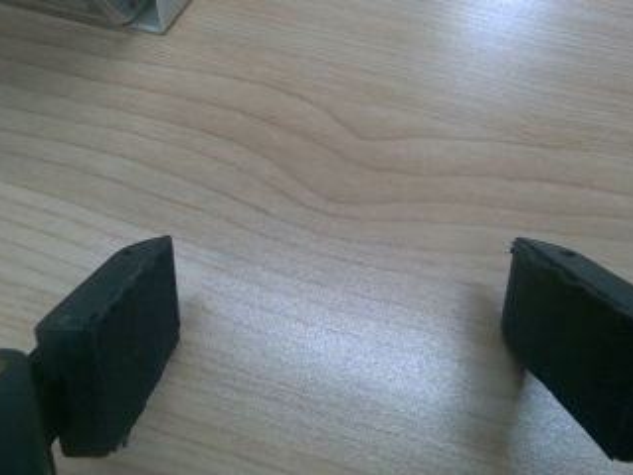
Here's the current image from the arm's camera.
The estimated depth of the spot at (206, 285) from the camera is 0.11 meters.
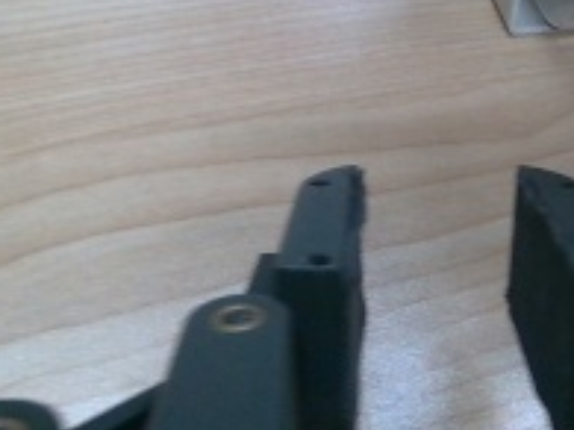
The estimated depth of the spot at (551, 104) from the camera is 0.16 meters.
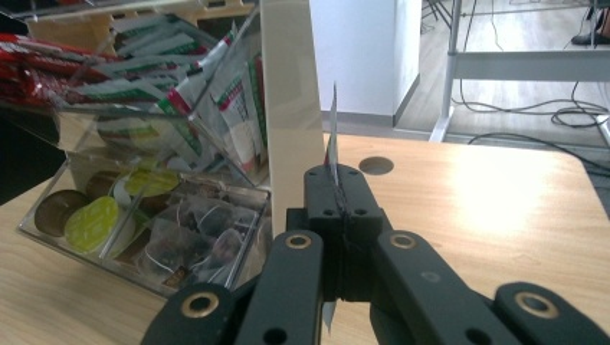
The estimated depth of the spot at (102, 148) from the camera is 0.27 meters.
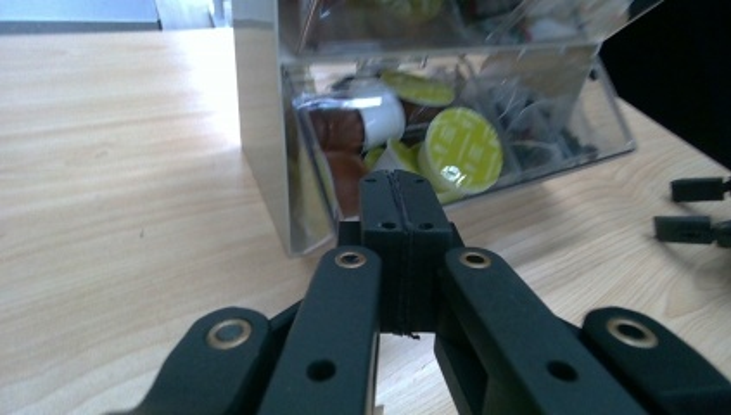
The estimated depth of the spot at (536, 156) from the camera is 0.26 meters.
